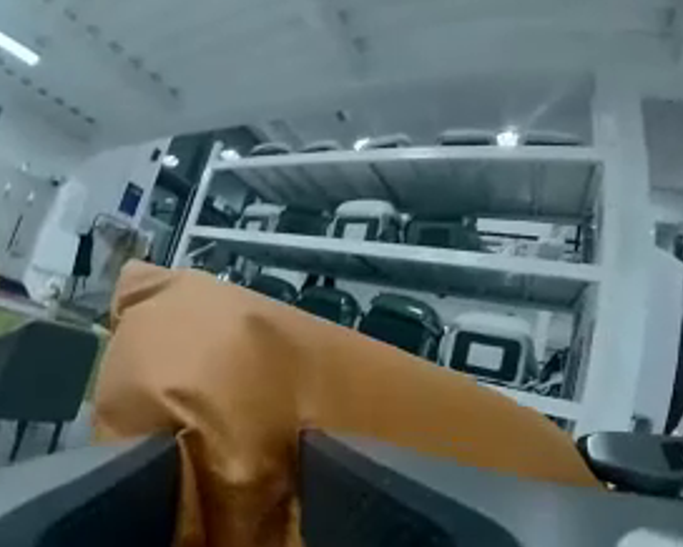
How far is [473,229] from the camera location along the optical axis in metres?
1.550

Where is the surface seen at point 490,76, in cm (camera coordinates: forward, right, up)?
(207.2, 90.8, 111.4)

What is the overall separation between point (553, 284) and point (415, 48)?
168.5 cm

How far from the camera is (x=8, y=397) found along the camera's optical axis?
0.930 m

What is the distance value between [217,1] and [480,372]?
247.9 centimetres

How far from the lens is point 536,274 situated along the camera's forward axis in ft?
4.162

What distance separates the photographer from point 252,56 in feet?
8.131

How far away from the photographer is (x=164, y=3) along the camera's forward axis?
1.988m

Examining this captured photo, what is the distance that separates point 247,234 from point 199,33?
1.684m

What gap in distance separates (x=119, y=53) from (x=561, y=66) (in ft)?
10.429

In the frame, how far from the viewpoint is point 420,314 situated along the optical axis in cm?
146.9

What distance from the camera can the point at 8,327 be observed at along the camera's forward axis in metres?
1.103

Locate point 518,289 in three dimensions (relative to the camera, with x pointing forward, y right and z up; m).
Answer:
(1.578, 0.734, -0.069)

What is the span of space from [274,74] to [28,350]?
253.0cm

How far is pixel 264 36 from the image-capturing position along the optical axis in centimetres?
226.4

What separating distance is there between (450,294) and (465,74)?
1294mm

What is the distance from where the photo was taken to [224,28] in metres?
2.215

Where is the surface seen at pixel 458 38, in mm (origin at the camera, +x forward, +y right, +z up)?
(2062, 747, 1358)
